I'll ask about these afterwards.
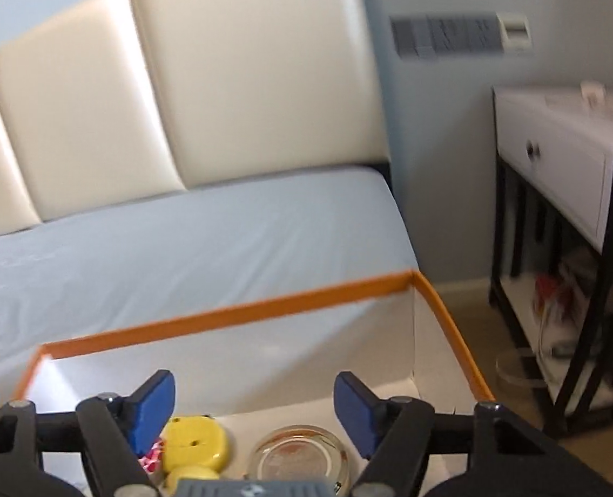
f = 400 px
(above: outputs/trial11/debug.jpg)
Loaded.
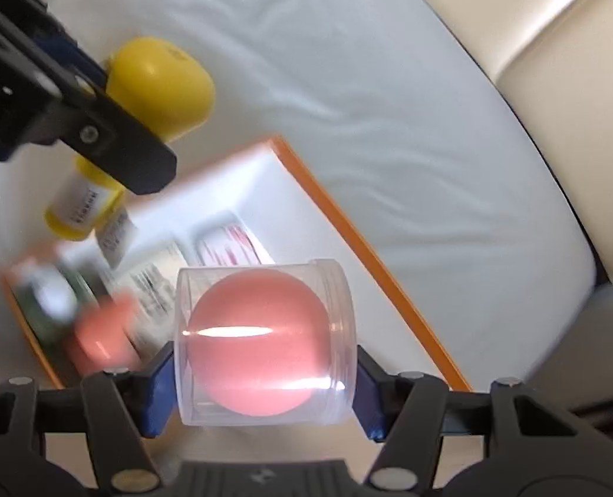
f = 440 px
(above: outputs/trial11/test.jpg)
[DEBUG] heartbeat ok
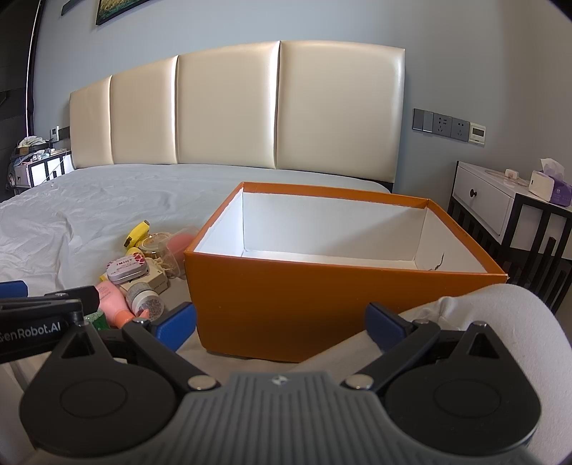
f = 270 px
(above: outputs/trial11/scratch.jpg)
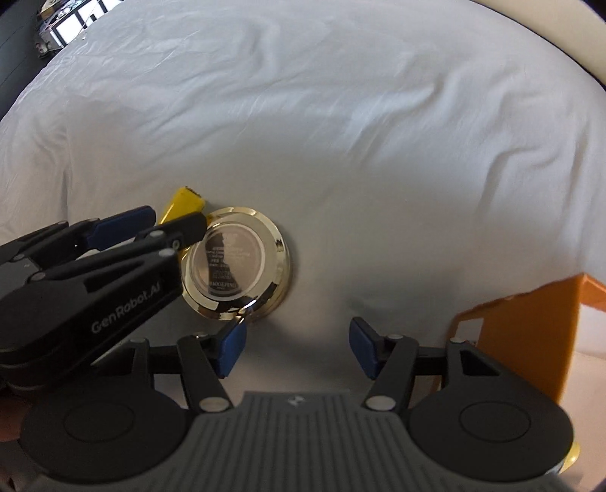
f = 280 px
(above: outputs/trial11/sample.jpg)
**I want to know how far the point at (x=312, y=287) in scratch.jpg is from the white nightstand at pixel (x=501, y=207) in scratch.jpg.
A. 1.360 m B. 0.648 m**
B

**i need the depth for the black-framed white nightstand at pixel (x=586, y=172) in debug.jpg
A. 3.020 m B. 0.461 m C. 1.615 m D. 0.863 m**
B

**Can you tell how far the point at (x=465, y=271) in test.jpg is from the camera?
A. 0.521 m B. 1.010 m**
A

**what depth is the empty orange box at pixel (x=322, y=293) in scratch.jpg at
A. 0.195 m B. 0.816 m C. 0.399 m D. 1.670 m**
A

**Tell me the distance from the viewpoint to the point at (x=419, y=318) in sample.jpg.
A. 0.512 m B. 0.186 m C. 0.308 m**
B

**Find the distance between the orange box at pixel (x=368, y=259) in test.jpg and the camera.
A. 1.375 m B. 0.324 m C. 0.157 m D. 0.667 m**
B

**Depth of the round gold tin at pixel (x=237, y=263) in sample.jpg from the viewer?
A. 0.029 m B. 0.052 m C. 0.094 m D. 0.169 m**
D

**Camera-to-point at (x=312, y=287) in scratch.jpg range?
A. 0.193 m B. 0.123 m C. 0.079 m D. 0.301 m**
A

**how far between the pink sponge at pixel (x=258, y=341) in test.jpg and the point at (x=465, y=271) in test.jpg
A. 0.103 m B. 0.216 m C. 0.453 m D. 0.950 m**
C

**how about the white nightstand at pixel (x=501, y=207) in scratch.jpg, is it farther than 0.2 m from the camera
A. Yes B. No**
A

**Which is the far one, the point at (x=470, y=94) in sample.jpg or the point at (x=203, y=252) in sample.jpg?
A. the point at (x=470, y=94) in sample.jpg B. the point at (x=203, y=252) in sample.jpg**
A

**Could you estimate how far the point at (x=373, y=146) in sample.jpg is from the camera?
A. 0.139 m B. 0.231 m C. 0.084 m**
B

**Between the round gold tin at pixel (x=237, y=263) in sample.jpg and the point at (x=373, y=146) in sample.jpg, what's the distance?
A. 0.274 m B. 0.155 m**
B

